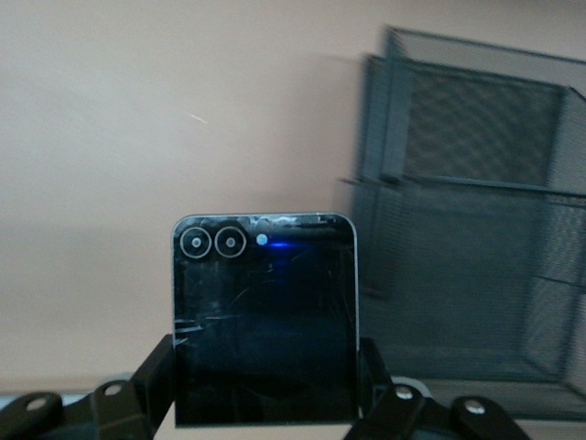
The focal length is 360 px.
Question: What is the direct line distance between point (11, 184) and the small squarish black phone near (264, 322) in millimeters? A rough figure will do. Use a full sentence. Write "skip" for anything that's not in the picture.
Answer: The segment joining point (11, 184) and the small squarish black phone near (264, 322) has a length of 351 millimeters.

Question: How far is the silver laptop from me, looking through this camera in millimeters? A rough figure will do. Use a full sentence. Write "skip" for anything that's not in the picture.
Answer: skip

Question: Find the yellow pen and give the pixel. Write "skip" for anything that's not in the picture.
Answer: skip

